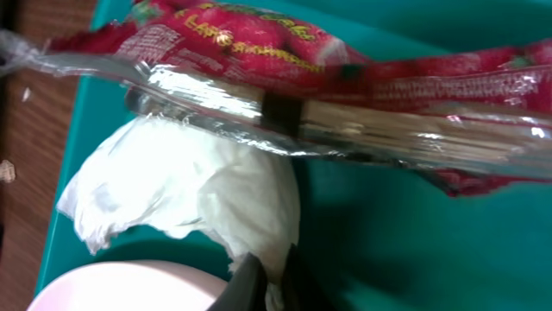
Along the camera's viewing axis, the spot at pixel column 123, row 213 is 103 mm out.
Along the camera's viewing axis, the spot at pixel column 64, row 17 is 140 mm out.
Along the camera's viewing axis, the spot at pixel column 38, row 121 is 153 mm out.
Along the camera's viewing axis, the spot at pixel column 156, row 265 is 113 mm out.
